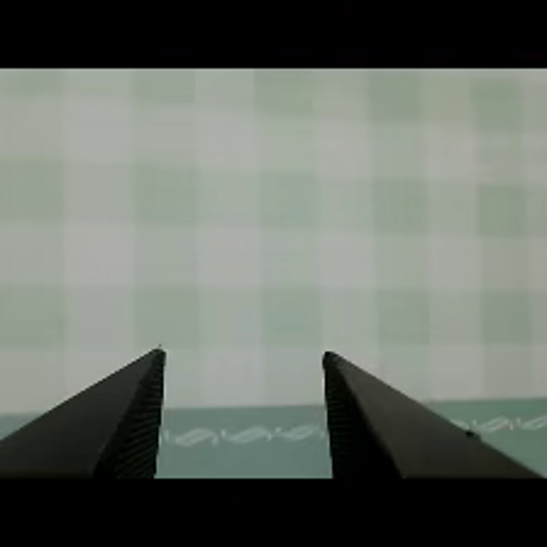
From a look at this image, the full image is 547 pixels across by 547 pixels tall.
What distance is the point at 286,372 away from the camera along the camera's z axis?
1.198ft

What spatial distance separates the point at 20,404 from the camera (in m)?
0.33

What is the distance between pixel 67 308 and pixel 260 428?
0.14m

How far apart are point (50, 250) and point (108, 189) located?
0.05 m

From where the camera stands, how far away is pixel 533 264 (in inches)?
15.99

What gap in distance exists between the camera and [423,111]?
1.284 ft

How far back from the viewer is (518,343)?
1.318 ft

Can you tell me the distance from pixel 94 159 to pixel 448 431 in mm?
302

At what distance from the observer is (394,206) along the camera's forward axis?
0.38 m

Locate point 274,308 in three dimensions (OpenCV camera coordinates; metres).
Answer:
(0.012, 0.016, 0.364)

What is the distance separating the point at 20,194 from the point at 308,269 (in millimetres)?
176

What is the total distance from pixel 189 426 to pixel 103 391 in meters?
0.26

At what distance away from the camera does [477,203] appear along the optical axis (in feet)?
1.30

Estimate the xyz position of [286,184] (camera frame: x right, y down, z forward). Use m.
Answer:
(0.020, -0.062, 0.369)

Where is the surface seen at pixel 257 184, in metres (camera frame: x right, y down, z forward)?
(0.002, -0.061, 0.365)

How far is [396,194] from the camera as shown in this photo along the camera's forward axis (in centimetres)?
38.5

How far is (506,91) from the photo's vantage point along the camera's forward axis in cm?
40.6

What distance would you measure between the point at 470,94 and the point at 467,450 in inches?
14.75
